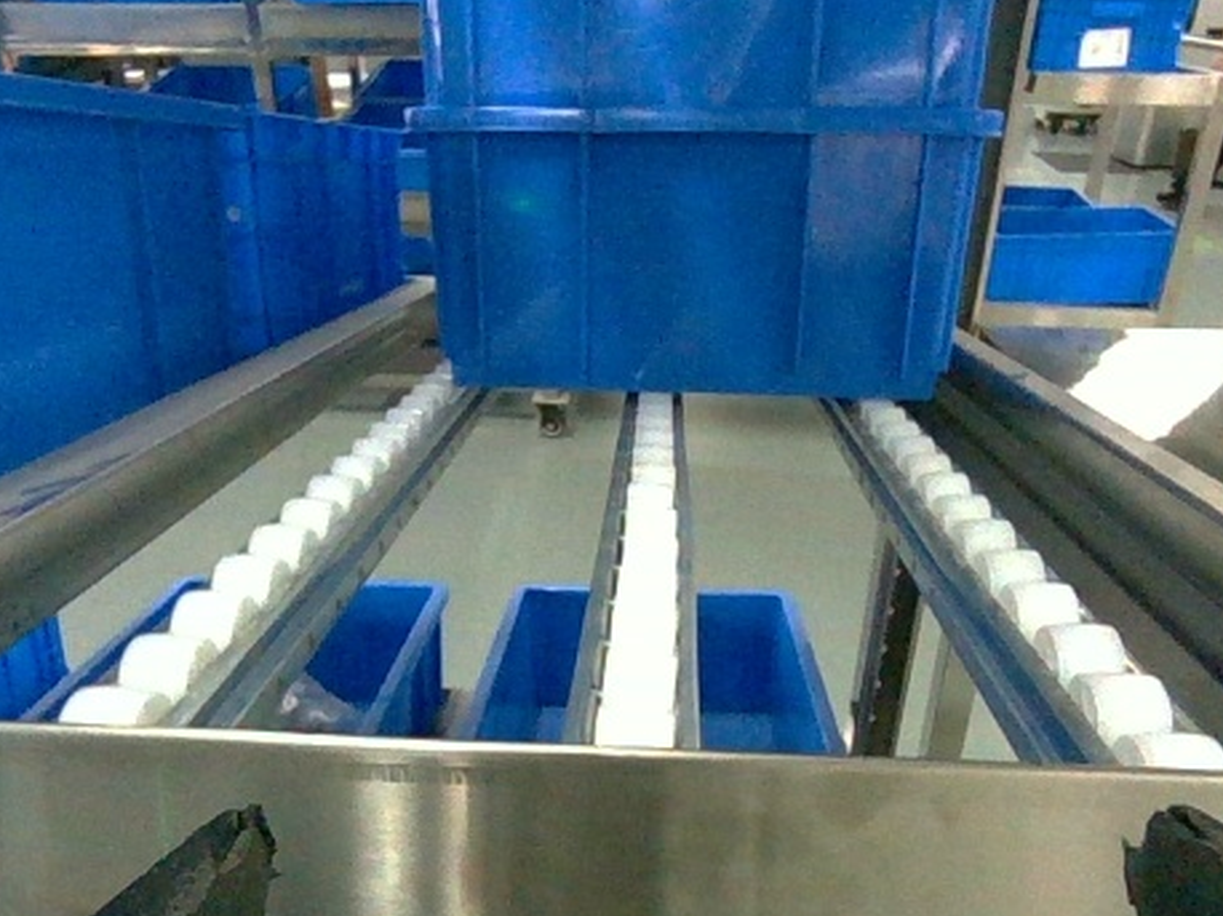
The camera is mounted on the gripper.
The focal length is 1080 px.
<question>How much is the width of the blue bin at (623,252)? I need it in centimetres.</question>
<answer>about 16 centimetres</answer>
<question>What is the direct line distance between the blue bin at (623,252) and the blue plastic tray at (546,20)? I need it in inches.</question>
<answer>about 5 inches</answer>
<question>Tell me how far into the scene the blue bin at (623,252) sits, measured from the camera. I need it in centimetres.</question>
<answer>about 66 centimetres</answer>
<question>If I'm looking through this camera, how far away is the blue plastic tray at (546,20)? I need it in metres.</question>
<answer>about 0.62 metres</answer>
